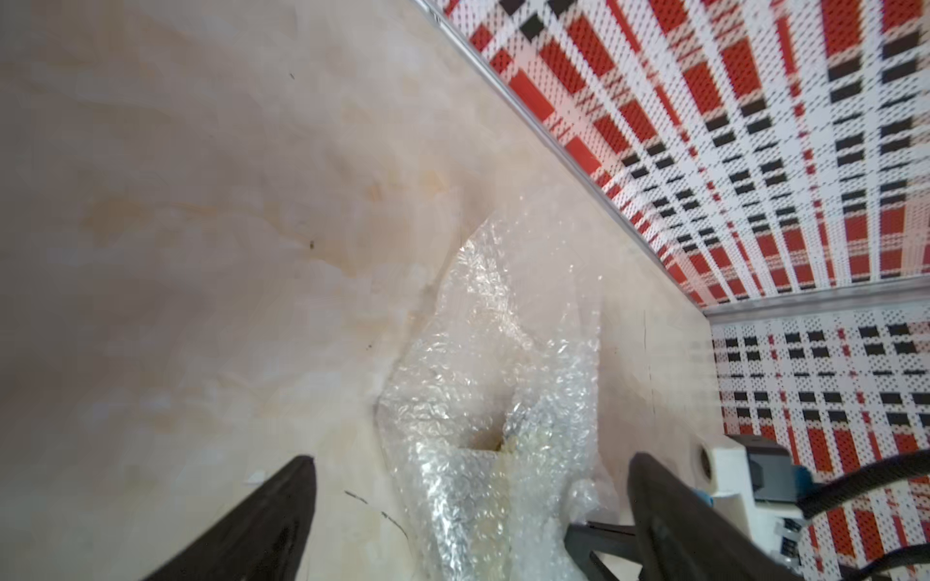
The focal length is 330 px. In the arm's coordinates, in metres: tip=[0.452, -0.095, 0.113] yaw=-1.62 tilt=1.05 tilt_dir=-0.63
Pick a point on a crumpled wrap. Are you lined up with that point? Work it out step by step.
Crumpled wrap: pixel (483, 351)
Where the gripper would land, going straight down: (333, 447)
Error right in the image ≈ 0.103 m
Error up in the image ≈ 0.055 m
Image right, in the arm's axes = (cos(yaw), sin(yaw)) = (cos(-1.62), sin(-1.62)) = (-0.049, -0.999)
Image up, in the arm's axes = (-sin(yaw), cos(yaw)) = (0.999, -0.049)
Move = error right × image right + error up × image up = 0.103 × (-0.049, -0.999) + 0.055 × (0.999, -0.049) = (0.050, -0.106) m
Target = tip + move = (0.452, -0.095) + (0.050, -0.106) = (0.502, -0.201) m
Distance to move = √(0.050² + (-0.106)²) = 0.117 m
Lined up (within 0.02 m)? 0.117 ≥ 0.02, so no
